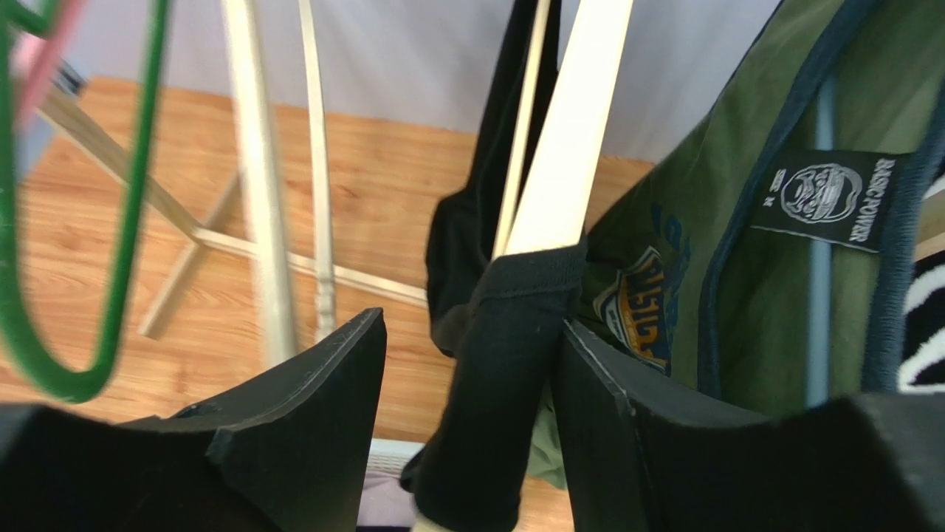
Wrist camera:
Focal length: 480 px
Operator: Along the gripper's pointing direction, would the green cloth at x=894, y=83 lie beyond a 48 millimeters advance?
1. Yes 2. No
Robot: 1. Yes
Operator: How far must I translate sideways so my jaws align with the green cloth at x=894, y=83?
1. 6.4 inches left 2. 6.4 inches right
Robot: 2. 6.4 inches right
